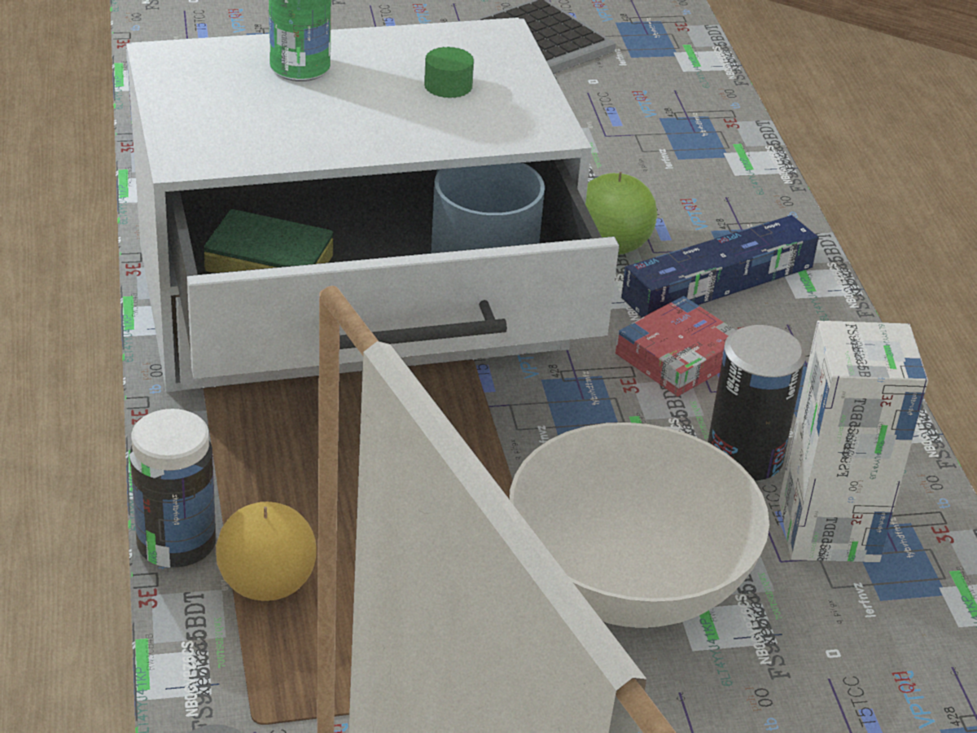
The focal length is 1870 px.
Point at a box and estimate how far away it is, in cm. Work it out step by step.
Pixel: (720, 265)
Endpoints: (621, 298), (818, 237)
Size in pixels = √((818 - 621)² + (298 - 237)²) = 206 px
Real size ≈ 20.5 cm
Distance = focal length · real size / size in pixels = 1870 · 20.5 / 206 = 186.1 cm
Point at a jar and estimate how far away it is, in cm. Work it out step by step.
Pixel: (173, 488)
Endpoints: (168, 409), (178, 566)
Size in pixels = √((178 - 168)² + (566 - 409)²) = 157 px
Real size ≈ 12.5 cm
Distance = focal length · real size / size in pixels = 1870 · 12.5 / 157 = 148.9 cm
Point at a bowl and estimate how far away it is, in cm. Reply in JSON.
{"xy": [643, 520], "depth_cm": 151.1}
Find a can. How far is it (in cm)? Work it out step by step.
Pixel: (757, 398)
Endpoints: (716, 394), (793, 410)
Size in pixels = √((793 - 716)² + (410 - 394)²) = 79 px
Real size ≈ 6.4 cm
Distance = focal length · real size / size in pixels = 1870 · 6.4 / 79 = 151.5 cm
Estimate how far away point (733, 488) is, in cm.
147.7
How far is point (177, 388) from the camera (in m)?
1.620
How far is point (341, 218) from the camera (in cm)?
164.0
